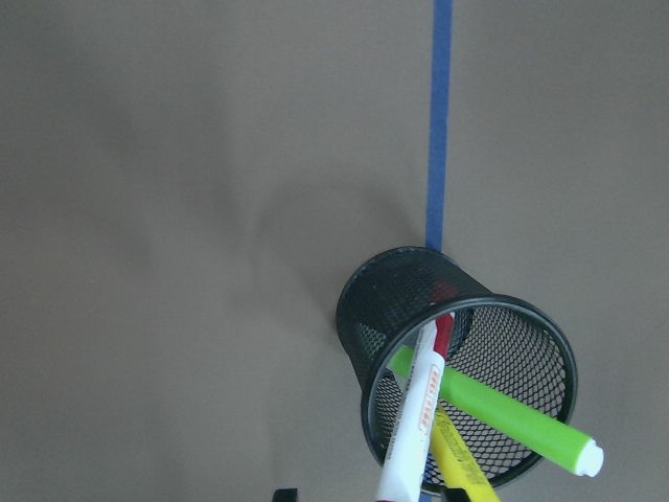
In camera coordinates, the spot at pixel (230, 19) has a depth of 0.234m.
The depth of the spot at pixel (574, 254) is 0.293m.
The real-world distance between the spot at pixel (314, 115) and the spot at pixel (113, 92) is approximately 0.098m.
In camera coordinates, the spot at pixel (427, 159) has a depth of 0.265m.
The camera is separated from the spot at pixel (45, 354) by 0.261m.
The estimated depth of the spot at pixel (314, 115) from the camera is 0.251m.
